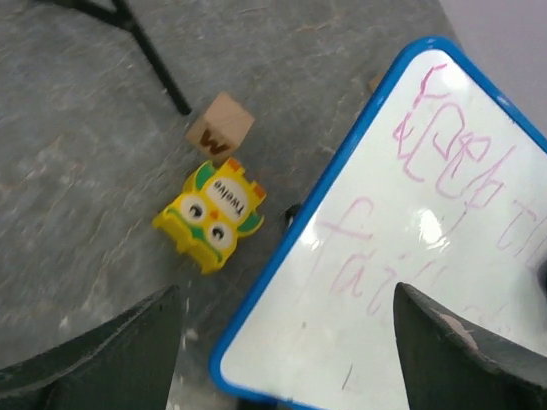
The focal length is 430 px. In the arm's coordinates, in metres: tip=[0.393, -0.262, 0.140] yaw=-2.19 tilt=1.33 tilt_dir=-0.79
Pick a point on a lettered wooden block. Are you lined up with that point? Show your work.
Lettered wooden block: pixel (218, 130)
Where the gripper would land if it went straight down: (161, 345)
Gap right in the picture ≈ 0.011 m
Gap up in the picture ≈ 0.132 m
Picture right, in the arm's axes = (cos(yaw), sin(yaw)) = (cos(-2.19), sin(-2.19)) = (-0.580, -0.814)
Picture up, in the arm's axes = (-sin(yaw), cos(yaw)) = (0.814, -0.580)
Move = gap right * picture right + gap up * picture up = 0.011 * (-0.580, -0.814) + 0.132 * (0.814, -0.580) = (0.101, -0.086) m
New position = tip + move = (0.393, -0.262) + (0.101, -0.086) = (0.494, -0.348) m
Distance to move = sqrt(0.101^2 + (-0.086)^2) = 0.133 m
Lined up (within 0.02 m)? 0.133 >= 0.02, so no
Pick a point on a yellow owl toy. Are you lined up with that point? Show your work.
Yellow owl toy: pixel (209, 215)
Where the gripper would land if it went straight down: (161, 345)
Gap right in the picture ≈ 0.014 m
Gap up in the picture ≈ 0.077 m
Picture right, in the arm's axes = (cos(yaw), sin(yaw)) = (cos(-2.19), sin(-2.19)) = (-0.580, -0.814)
Picture up, in the arm's axes = (-sin(yaw), cos(yaw)) = (0.814, -0.580)
Move = gap right * picture right + gap up * picture up = 0.014 * (-0.580, -0.814) + 0.077 * (0.814, -0.580) = (0.055, -0.056) m
New position = tip + move = (0.393, -0.262) + (0.055, -0.056) = (0.448, -0.318) m
Distance to move = sqrt(0.055^2 + (-0.056)^2) = 0.078 m
Lined up (within 0.02 m)? 0.078 >= 0.02, so no
